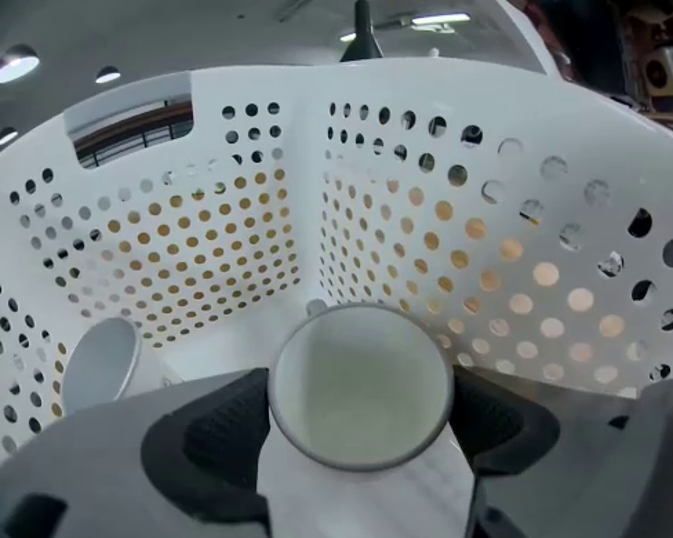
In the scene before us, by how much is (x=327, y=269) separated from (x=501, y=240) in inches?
5.50

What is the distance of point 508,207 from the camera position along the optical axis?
0.059 metres

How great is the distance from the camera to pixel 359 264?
0.144 meters

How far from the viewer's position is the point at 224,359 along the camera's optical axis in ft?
0.577

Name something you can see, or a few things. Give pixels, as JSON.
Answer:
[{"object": "cup", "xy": [363, 392]}]

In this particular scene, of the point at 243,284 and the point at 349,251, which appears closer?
the point at 349,251

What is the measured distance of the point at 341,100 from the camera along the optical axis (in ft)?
0.346

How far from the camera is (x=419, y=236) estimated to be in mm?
96

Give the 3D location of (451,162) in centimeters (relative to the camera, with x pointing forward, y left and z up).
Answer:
(7.0, -4.5, 4.3)

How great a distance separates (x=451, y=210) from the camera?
0.078 meters

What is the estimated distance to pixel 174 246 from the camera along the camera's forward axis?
132 millimetres

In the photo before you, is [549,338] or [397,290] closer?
[549,338]

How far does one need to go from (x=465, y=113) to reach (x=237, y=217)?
155 millimetres

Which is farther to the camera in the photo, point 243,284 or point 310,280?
point 310,280

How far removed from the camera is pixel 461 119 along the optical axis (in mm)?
60

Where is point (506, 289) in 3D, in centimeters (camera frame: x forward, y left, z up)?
(6.7, -6.8, -0.8)

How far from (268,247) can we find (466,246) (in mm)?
155

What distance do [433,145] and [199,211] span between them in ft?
0.488
